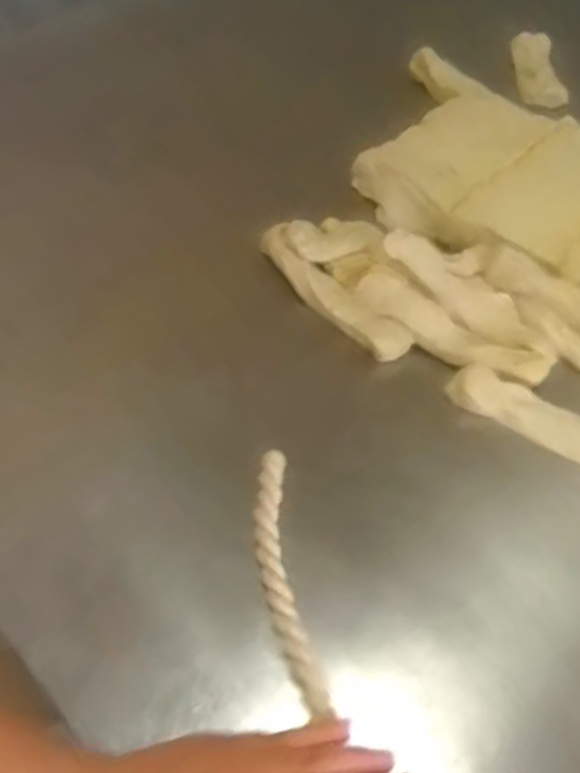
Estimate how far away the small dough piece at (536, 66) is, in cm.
82.4
